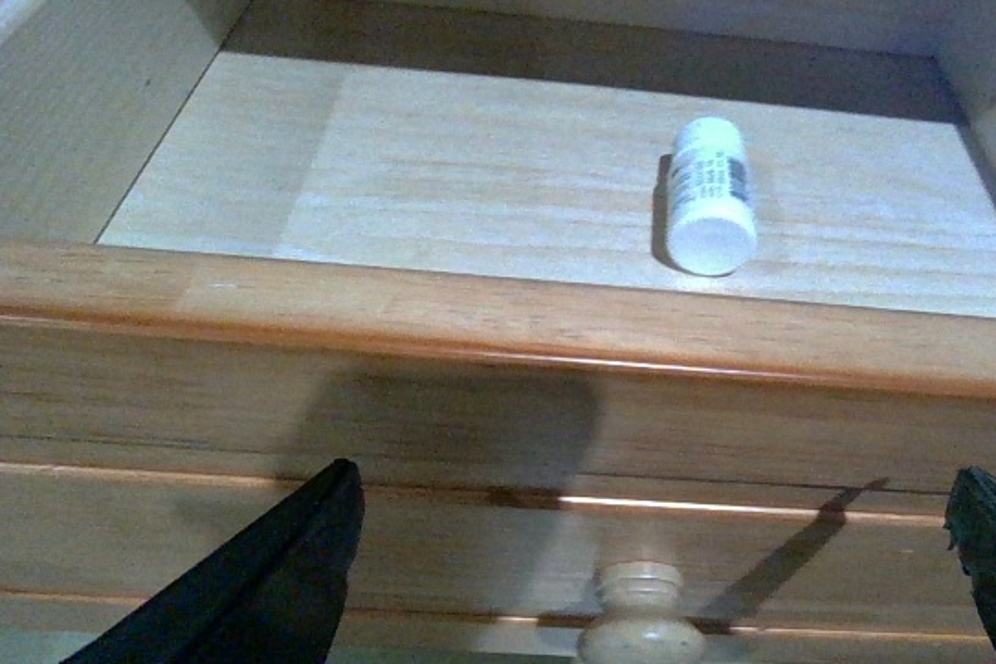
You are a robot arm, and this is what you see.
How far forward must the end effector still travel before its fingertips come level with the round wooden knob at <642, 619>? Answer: roughly 0.7 in
